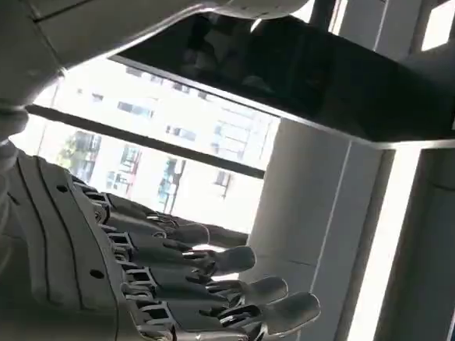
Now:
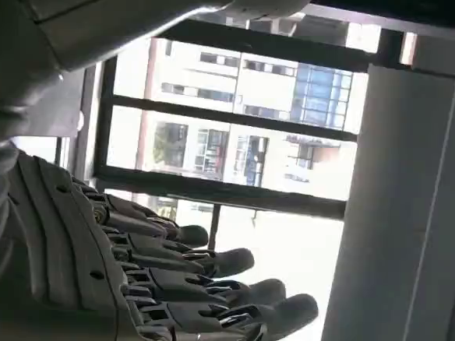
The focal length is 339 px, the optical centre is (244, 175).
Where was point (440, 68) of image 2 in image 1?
hidden
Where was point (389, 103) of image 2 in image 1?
[299, 143]
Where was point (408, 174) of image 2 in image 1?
[310, 210]
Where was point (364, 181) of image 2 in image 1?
[270, 213]
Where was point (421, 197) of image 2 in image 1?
[319, 232]
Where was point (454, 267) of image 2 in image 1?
[341, 298]
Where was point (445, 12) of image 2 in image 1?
[307, 99]
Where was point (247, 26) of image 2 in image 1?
hidden
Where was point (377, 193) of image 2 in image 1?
[281, 225]
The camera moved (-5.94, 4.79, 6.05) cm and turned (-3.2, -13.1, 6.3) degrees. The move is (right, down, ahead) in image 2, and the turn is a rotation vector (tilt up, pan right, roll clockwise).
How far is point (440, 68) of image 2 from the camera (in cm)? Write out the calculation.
Match in image 1: hidden, so can't triangulate
Depth ≈ 249.6 cm
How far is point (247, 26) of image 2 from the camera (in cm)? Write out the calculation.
Match in image 1: hidden, so can't triangulate
Depth ≈ 269.1 cm
